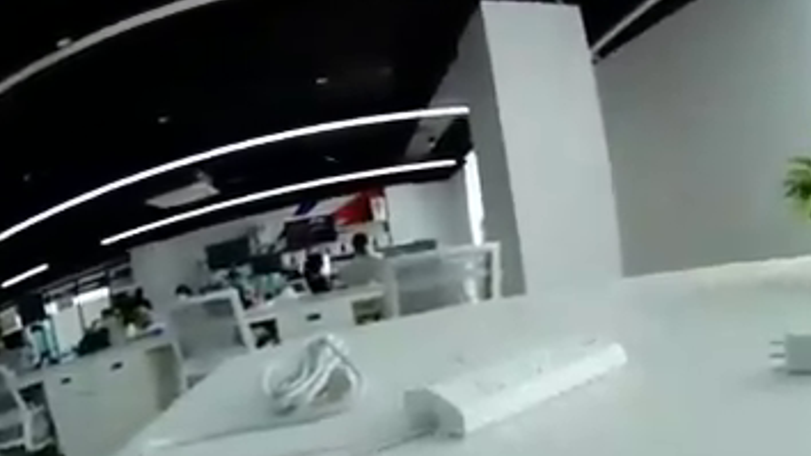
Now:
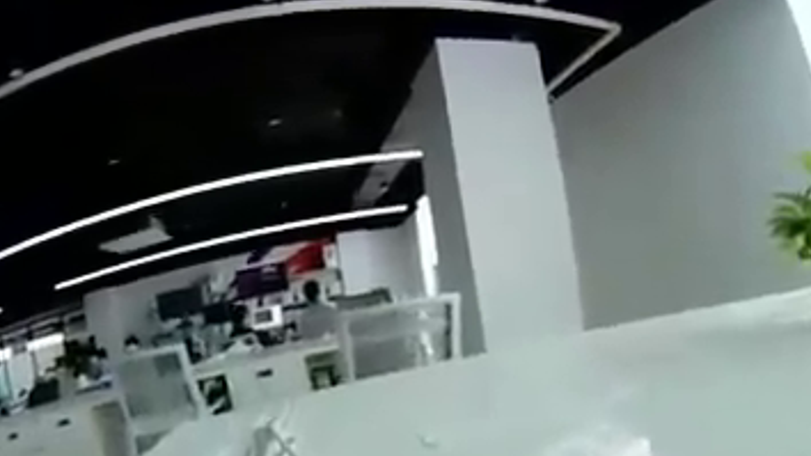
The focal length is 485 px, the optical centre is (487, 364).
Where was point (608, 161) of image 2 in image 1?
[651, 122]
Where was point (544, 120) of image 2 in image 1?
[587, 80]
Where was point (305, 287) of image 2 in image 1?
[354, 239]
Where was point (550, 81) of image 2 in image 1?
[595, 42]
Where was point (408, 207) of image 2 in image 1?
[456, 162]
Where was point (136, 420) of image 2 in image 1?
[188, 361]
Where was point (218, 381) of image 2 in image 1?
[267, 326]
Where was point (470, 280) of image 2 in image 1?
[513, 231]
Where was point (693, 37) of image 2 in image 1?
[733, 4]
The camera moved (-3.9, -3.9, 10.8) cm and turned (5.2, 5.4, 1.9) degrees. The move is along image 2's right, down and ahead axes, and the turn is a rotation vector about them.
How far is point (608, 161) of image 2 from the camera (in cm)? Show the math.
Match in image 1: (651, 122)
Lens distortion: too large to triangulate
Depth ≈ 331.2 cm
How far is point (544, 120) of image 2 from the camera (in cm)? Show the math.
Match in image 1: (587, 80)
Lens distortion: too large to triangulate
Depth ≈ 291.5 cm
